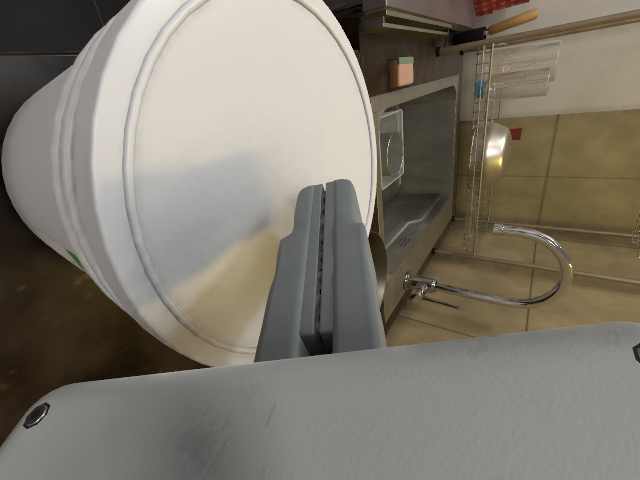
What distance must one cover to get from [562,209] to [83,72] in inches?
55.09

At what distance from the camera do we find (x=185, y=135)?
9.6 cm

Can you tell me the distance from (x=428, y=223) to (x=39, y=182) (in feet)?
3.307

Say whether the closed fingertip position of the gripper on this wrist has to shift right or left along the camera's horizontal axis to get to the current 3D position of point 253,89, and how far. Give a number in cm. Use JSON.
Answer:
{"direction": "left", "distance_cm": 3.0}

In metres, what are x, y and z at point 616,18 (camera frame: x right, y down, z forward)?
(0.605, -0.452, 0.627)

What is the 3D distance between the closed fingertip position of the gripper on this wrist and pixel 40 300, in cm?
21.7

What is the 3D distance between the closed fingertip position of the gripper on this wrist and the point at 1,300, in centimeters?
22.2

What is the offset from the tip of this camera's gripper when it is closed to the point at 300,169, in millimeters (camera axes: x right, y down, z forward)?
(-14, -7, 1)

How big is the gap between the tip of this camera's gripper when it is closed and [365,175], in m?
0.064

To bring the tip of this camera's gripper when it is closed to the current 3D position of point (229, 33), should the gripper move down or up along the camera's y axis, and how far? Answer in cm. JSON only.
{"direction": "up", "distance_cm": 4.3}

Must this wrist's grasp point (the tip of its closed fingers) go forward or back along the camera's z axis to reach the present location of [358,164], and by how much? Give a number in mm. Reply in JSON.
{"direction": "forward", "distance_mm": 47}

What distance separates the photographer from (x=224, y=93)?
105 millimetres

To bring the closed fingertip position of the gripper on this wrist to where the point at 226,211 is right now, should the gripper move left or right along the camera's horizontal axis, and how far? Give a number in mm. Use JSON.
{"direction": "left", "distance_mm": 40}

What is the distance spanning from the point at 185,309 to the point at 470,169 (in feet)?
3.206

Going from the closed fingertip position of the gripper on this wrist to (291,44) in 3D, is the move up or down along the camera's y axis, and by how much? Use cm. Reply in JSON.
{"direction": "up", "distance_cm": 5.5}

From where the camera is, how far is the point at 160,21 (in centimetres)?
8.5

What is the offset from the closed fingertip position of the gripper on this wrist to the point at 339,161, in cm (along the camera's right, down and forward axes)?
(0.6, -1.8, 2.9)

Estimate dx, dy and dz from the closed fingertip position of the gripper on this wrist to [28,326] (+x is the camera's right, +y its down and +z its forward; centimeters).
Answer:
(-20.1, 8.4, 6.2)

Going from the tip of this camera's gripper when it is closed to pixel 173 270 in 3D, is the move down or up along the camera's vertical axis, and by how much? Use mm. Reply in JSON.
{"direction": "down", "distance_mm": 36}

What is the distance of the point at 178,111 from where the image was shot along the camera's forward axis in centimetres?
9.3
